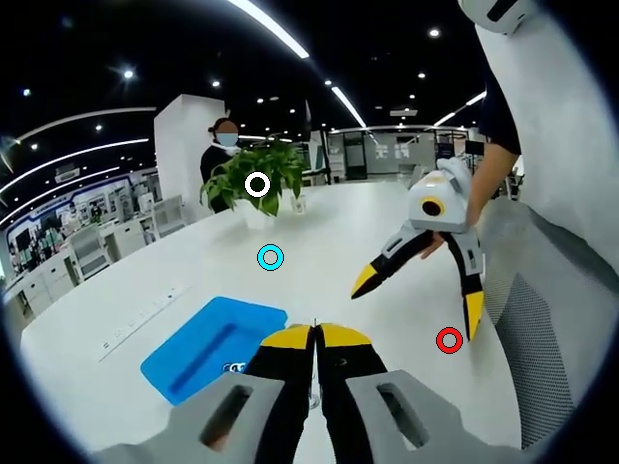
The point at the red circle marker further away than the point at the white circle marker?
no
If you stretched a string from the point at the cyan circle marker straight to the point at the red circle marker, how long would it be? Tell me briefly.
That's roughly 427 millimeters.
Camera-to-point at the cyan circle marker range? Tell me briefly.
The depth is 502 millimeters.
